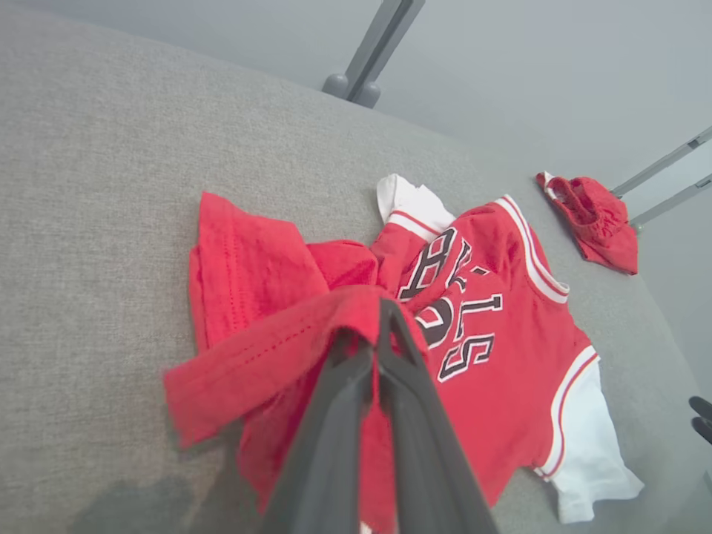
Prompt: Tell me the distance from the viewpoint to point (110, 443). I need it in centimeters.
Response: 15.2 cm

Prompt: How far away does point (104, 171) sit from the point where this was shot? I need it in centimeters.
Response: 21.2 cm

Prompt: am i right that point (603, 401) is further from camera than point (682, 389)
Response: nope

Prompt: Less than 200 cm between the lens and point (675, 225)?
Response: yep

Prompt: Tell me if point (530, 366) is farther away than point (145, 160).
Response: yep

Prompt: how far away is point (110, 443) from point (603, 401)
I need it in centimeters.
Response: 38.1 cm

